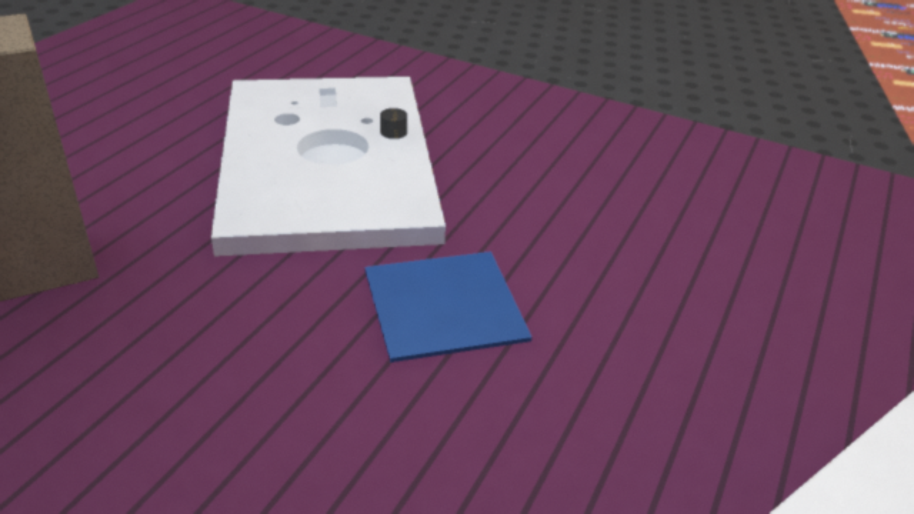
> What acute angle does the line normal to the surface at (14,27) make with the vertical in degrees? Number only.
0
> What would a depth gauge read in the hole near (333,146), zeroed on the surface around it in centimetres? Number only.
1.0
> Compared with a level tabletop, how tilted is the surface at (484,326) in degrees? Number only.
0
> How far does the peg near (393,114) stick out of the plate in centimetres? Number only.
1.2
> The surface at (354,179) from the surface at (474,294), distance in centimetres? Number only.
10.0
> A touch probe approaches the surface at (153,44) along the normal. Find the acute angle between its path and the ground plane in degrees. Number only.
90
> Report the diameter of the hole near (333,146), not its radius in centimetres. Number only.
3.9
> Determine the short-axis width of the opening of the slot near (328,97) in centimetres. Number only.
1.0
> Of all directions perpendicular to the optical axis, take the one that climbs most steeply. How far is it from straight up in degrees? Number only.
38
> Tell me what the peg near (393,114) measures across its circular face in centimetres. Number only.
1.6
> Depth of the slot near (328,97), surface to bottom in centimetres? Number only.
0.5
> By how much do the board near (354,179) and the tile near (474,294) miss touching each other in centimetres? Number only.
1.3
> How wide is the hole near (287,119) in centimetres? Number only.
1.5
